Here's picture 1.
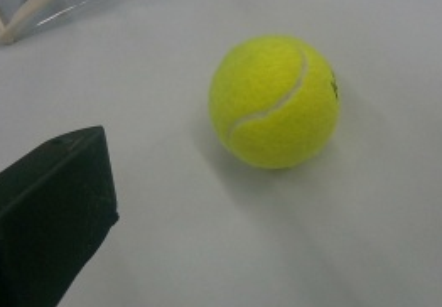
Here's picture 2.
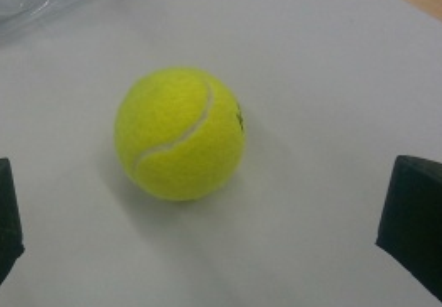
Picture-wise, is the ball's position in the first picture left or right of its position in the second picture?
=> right
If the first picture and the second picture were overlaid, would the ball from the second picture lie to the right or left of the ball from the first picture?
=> left
